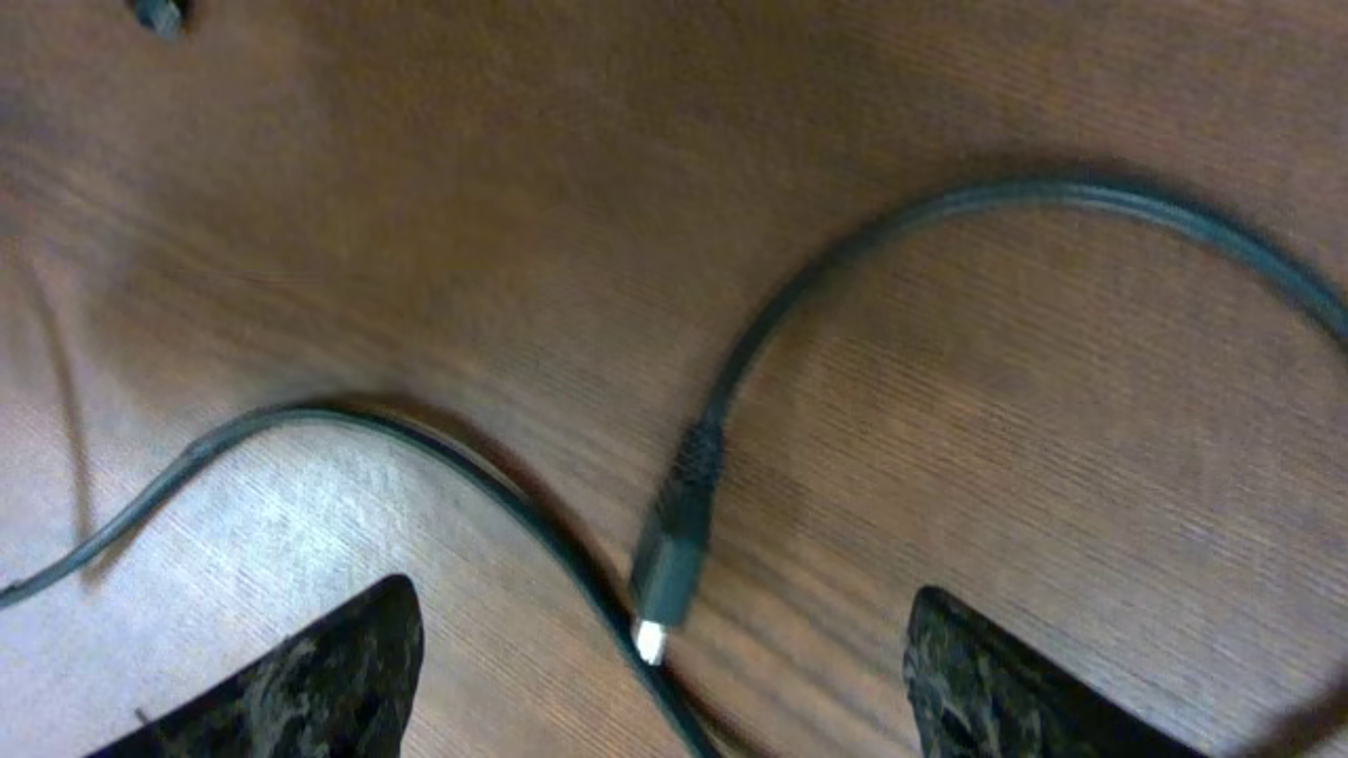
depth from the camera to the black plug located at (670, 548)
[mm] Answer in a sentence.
Measured from the camera, the black plug located at (670, 548) is 145mm away.
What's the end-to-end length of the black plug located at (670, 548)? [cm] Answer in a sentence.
From one end to the other, the black plug located at (670, 548) is roughly 5.7cm.
